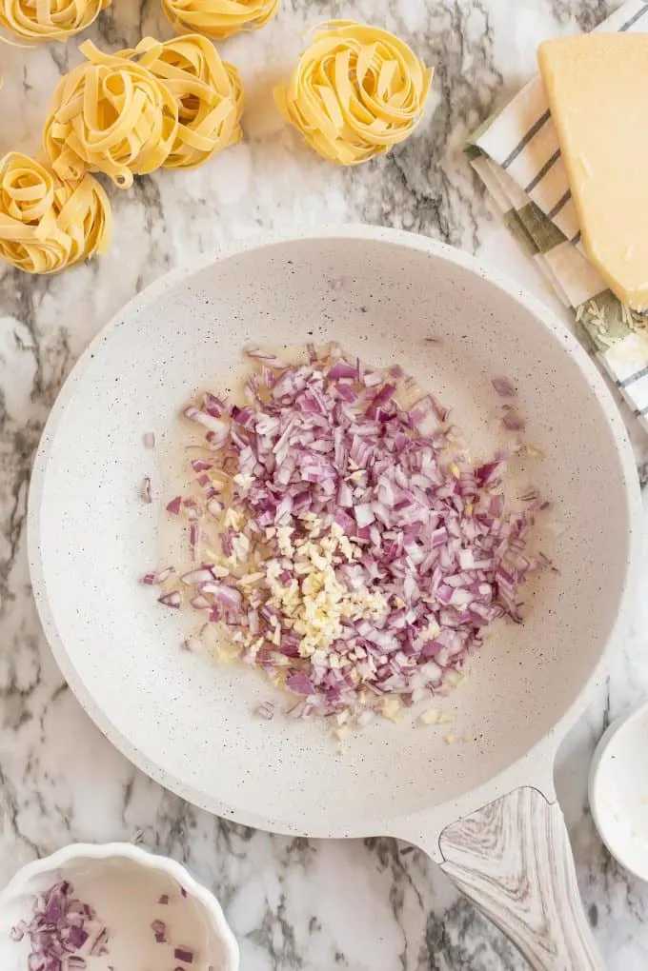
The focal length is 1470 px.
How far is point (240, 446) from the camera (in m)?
0.687
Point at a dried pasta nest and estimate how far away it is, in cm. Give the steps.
Location: (354, 92)
Opposite edges: (291, 122), (420, 61)
Apparent span = sqrt((420 - 291)^2 + (122 - 61)^2) = 143 px
Physical span ≈ 6.4 cm
Depth = focal length * physical span / apparent span = 1470 * 6.4 / 143 = 65.8 cm
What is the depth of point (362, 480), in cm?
67.8
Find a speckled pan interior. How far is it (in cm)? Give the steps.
Location: (121, 528)
Opposite edges: (107, 732), (544, 309)
Apparent span = sqrt((544 - 107)^2 + (732 - 309)^2) = 608 px
Physical span ≈ 28.1 cm
Depth = focal length * physical span / apparent span = 1470 * 28.1 / 608 = 67.9 cm
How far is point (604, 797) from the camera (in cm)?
68.0
